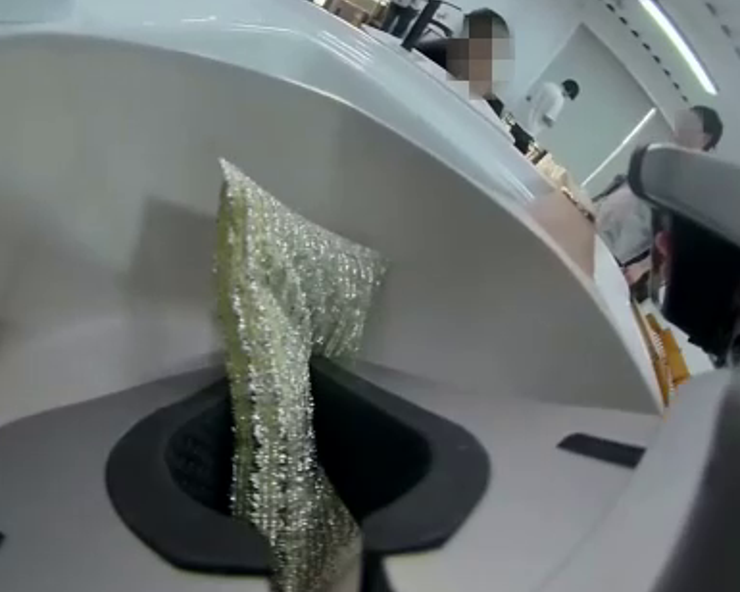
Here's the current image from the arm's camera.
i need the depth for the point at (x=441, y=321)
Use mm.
135 mm.
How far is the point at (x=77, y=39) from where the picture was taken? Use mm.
38 mm.
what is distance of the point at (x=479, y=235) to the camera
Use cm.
12.6 cm.
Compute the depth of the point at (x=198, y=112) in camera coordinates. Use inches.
3.2 in.
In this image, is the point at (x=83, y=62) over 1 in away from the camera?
Yes.
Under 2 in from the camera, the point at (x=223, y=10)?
No.
